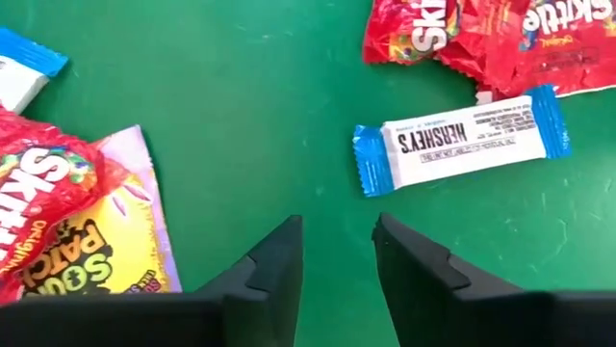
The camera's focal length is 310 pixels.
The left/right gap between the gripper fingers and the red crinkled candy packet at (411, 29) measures 3.4 centimetres right.
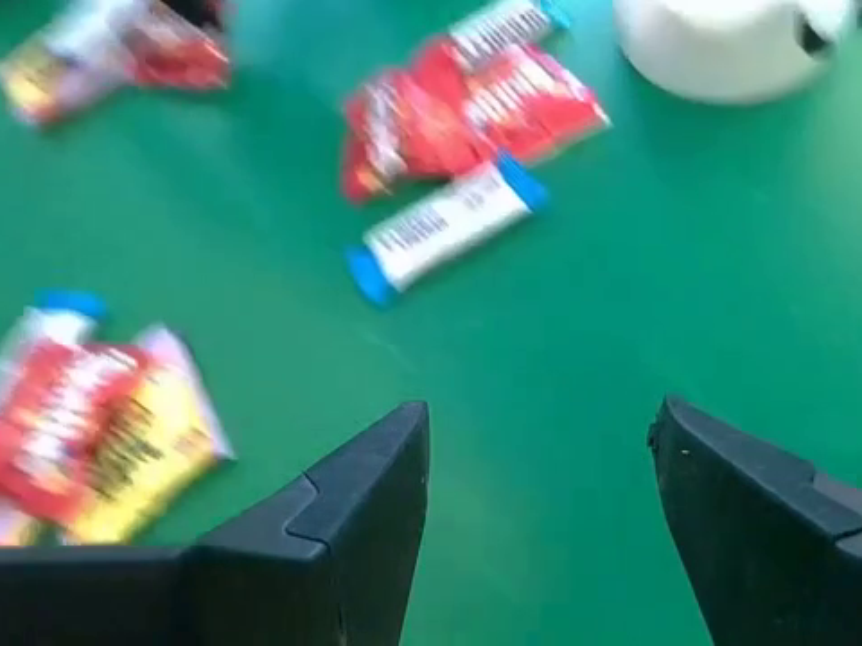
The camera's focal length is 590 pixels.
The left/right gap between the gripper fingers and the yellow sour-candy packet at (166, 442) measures 14.8 centimetres left.
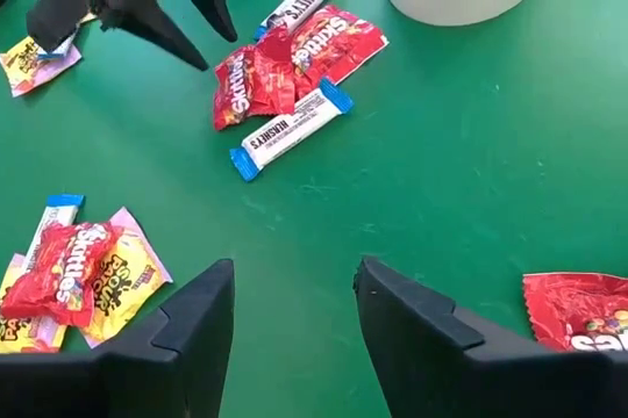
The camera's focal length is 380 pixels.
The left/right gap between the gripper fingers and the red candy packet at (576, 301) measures 14.7 centimetres right.
